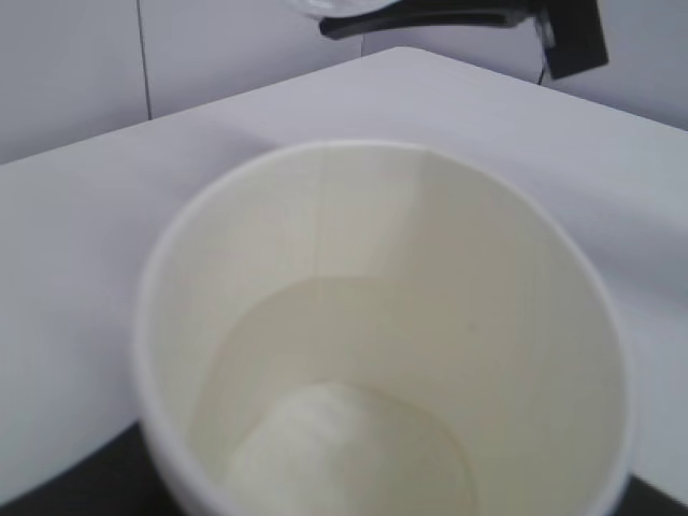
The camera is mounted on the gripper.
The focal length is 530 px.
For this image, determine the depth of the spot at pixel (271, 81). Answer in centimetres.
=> 51.9 cm.
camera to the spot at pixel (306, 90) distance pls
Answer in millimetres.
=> 498 mm.
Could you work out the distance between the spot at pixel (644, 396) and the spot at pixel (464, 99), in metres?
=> 0.376 m.
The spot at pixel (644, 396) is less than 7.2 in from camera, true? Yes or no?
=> No.
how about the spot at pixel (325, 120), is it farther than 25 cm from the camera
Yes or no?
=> Yes.
